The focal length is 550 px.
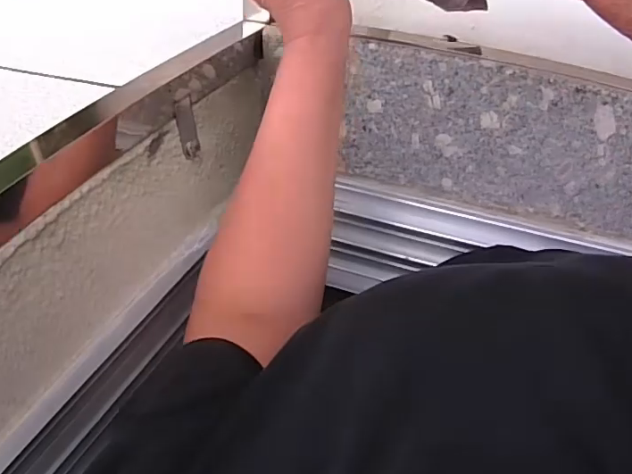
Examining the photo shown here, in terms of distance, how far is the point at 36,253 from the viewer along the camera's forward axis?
29.2 cm

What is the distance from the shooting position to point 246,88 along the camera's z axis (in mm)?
467

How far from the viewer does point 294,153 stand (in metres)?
0.348

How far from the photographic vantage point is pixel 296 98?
344mm

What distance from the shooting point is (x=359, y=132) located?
0.495 m

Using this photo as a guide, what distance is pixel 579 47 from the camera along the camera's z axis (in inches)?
22.06

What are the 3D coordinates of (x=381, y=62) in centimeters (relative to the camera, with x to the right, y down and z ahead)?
(5.6, -14.8, 45.1)

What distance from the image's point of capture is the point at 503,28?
0.608m

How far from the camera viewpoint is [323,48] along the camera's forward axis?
1.119 feet

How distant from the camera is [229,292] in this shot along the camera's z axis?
1.148 feet
